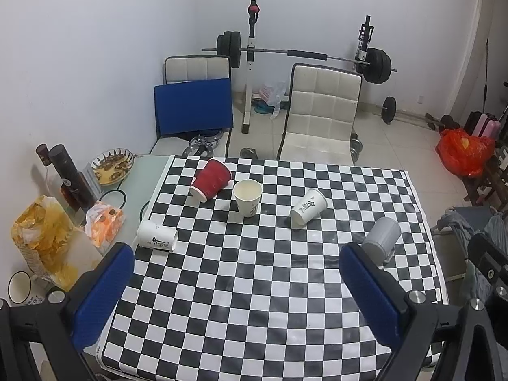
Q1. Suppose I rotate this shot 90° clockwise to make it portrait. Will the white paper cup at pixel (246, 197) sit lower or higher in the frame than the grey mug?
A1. Higher

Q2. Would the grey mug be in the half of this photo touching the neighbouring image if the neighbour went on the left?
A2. No

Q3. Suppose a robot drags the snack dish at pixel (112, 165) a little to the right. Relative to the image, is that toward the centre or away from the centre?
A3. Toward the centre

